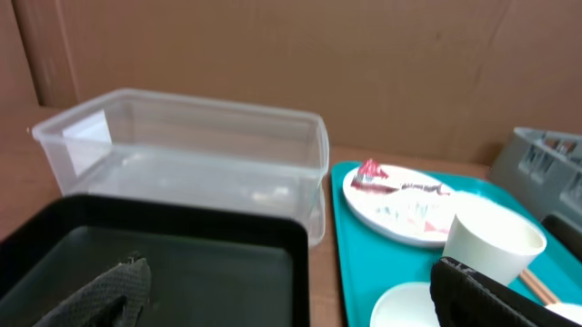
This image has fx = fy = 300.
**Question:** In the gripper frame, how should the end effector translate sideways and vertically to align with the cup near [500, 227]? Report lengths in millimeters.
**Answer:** right 217 millimeters, down 120 millimeters

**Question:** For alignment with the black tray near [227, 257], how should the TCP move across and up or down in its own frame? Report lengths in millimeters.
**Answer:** left 69 millimeters, down 159 millimeters

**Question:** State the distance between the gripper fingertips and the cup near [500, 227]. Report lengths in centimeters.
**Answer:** around 30.3 centimeters

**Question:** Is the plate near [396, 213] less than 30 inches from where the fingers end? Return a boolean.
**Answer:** true

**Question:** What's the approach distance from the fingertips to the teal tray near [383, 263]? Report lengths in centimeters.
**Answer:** around 18.6 centimeters

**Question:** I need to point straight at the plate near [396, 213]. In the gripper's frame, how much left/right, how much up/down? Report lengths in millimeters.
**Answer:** right 142 millimeters, down 162 millimeters

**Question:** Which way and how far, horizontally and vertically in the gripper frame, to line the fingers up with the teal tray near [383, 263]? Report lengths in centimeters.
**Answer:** right 10.7 centimeters, down 18.2 centimeters

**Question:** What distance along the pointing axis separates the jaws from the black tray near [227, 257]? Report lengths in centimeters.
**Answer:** around 17.1 centimeters

